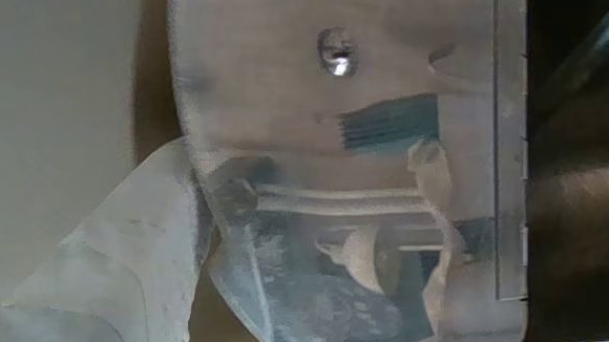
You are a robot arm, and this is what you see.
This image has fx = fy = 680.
How far from the spot at pixel (x=29, y=220) is the spot at pixel (x=479, y=321)?
A. 7.4 cm
B. 10.9 cm
-> B
Compute the depth of the spot at pixel (x=141, y=18) in camera coordinates.
A. 16.8 cm
B. 26.1 cm
-> A
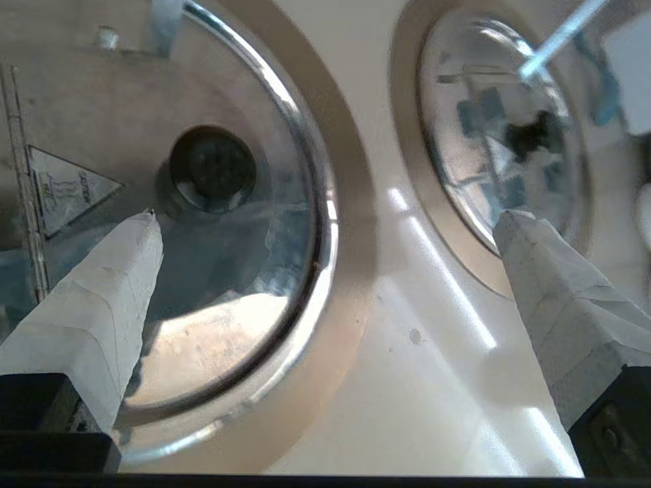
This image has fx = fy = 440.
How far from the spot at pixel (x=489, y=367) is the knob at (x=212, y=165)?
A. 12.6 cm
B. 2.9 cm
C. 26.5 cm
D. 6.0 cm
-> C
Compute the depth of the knob at (x=212, y=165) in camera coordinates.
A. 23.7 cm
B. 33.3 cm
-> A
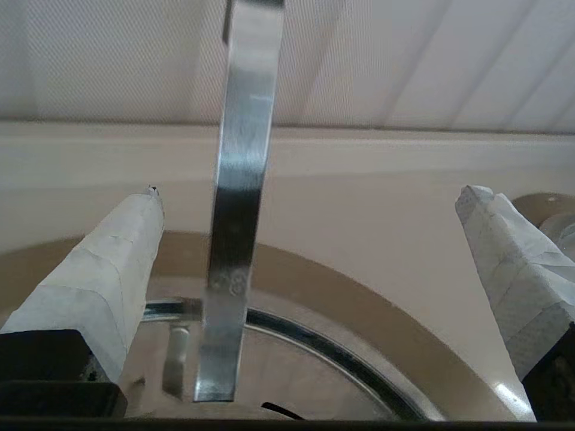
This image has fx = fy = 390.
How far from the collar at (x=312, y=281) is the spot at pixel (x=427, y=313)?
A. 10.5 cm
B. 6.6 cm
-> B
Compute the depth of the collar at (x=312, y=281) in camera coordinates.
A. 10.4 cm
B. 19.4 cm
-> B
